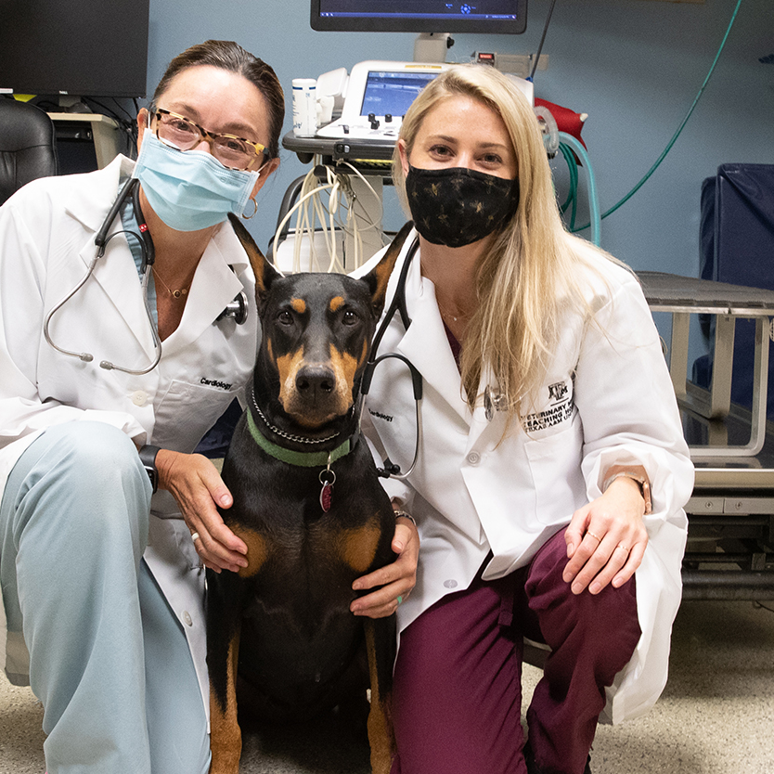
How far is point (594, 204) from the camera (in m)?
2.43
